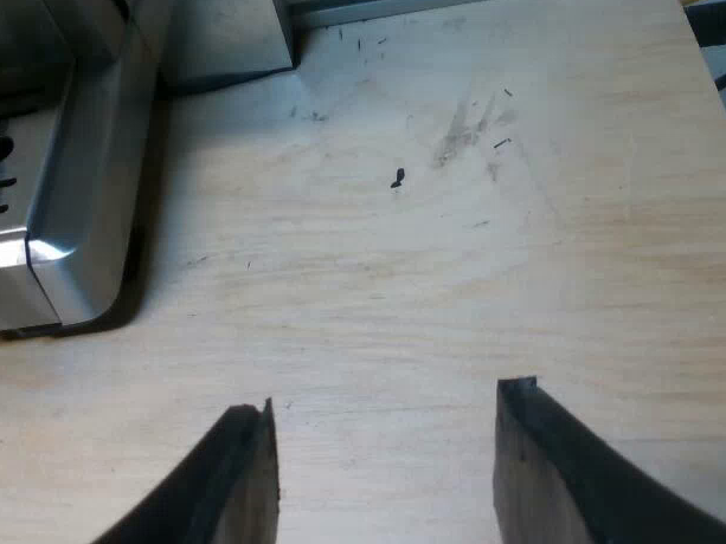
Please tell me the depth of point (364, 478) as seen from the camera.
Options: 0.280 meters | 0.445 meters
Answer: 0.280 meters
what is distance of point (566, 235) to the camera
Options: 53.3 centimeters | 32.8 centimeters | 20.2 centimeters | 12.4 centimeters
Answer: 32.8 centimeters
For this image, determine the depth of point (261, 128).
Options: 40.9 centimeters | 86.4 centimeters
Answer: 40.9 centimeters
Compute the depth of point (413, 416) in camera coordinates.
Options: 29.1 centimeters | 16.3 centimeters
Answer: 29.1 centimeters
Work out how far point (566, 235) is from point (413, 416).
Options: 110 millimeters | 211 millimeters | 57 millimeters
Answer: 110 millimeters
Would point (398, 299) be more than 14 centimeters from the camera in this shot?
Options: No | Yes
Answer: Yes
